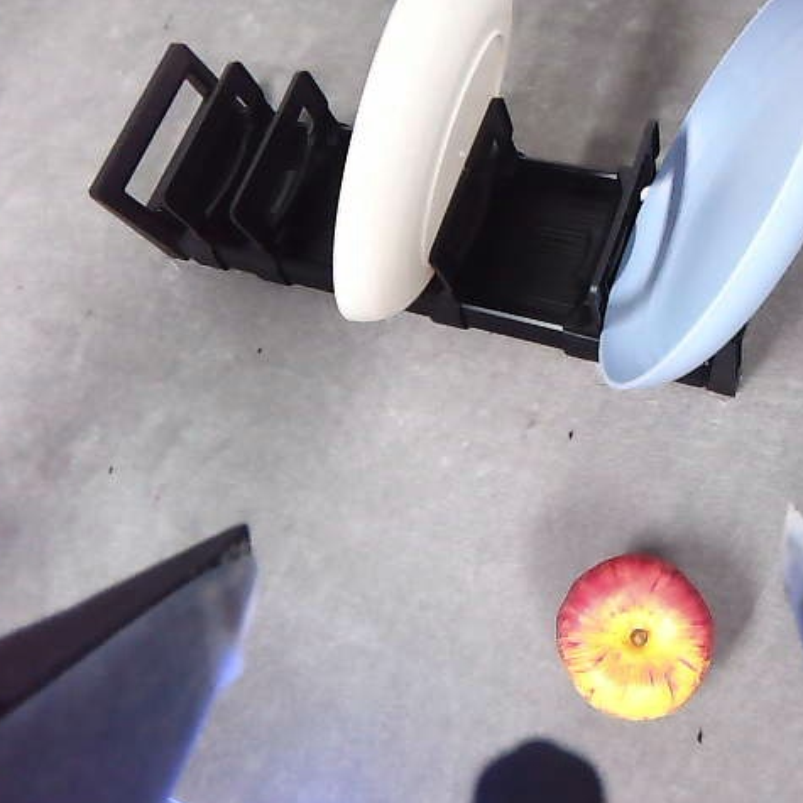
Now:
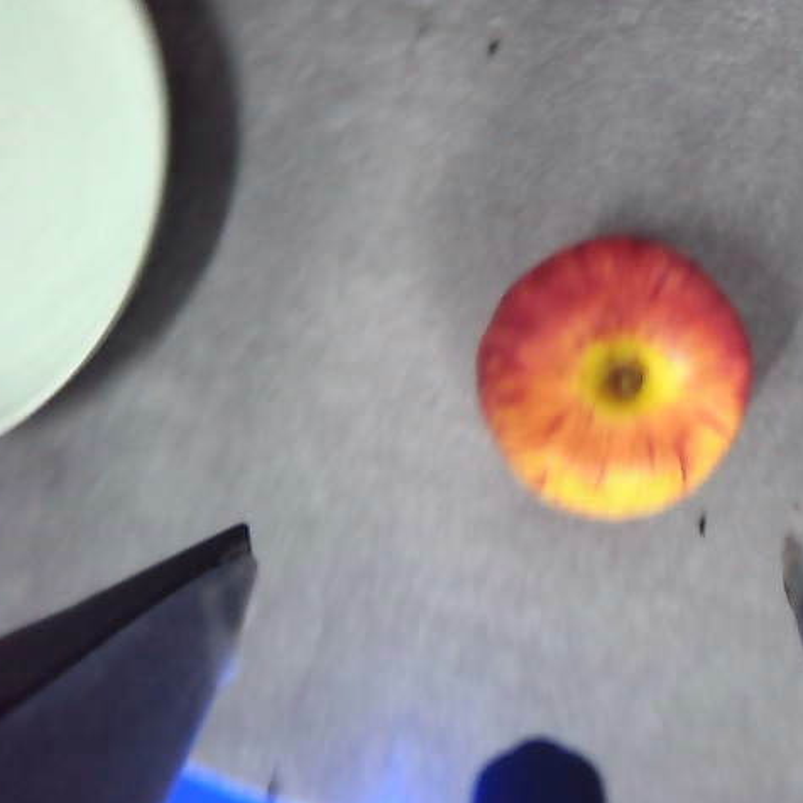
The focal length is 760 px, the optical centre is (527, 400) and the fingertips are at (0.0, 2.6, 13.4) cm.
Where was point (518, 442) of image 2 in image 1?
[578, 669]
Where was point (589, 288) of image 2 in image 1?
[617, 583]
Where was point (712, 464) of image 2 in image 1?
[690, 689]
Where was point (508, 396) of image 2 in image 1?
[573, 641]
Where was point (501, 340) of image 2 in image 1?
[569, 610]
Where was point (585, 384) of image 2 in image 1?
[616, 637]
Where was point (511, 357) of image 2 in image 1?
[575, 620]
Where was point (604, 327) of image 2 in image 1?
[625, 606]
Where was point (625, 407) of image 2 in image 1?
[638, 652]
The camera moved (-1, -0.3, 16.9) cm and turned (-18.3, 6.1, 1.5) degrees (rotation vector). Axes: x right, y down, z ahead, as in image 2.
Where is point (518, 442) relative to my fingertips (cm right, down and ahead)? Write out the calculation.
Match in image 1: (578, 669)
Lens distortion: small
Without the rotation = (578, 669) rotated by (18.3, -6.1, -1.5) degrees = (499, 415)
Shift in y = 415 - 442 = -27 px
Pixels from centre = 415 - 400 = 15 px
Depth = (focal length * move down - pixels from centre * move ahead) / shift = (760 * (-0.3) - 15 * 16.9) / (-27) = (-228 - 253.5) / (-27) = -481.5 / (-27) = 17.8 cm
Right of the camera = (x - centre x) * depth / focal length = (518 - 527) * 17.8 / 760 = -0.2 cm
Down from the camera = (y - centre y) * depth / focal length = (442 - 400) * 17.8 / 760 = 1.0 cm
Offset = (right, down, depth) - fingertips = (-0.2, 1.0, 17.8) - (0.0, 2.6, 13.4) = (-0.2, -1.6, 4.4) cm
Between the fingers? no
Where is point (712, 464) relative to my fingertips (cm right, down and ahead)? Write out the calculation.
Match in image 1: (690, 689)
Lens distortion: small
Without the rotation = (690, 689) rotated by (18.3, -6.1, -1.5) degrees = (603, 428)
Shift in x = 603 - 712 = -109 px
Pixels from centre = 603 - 527 = 76 px
Depth = (focal length * move right - pixels from centre * move ahead) / shift = (760 * (-1) - 76 * 16.9) / (-109) = (-760 - 1284.4) / (-109) = -2044.4 / (-109) = 18.8 cm
Right of the camera = (x - centre x) * depth / focal length = (712 - 527) * 18.8 / 760 = 4.6 cm
Down from the camera = (y - centre y) * depth / focal length = (464 - 400) * 18.8 / 760 = 1.6 cm
Offset = (right, down, depth) - fingertips = (4.6, 1.6, 18.8) - (0.0, 2.6, 13.4) = (4.6, -1.0, 5.4) cm
Between the fingers? no
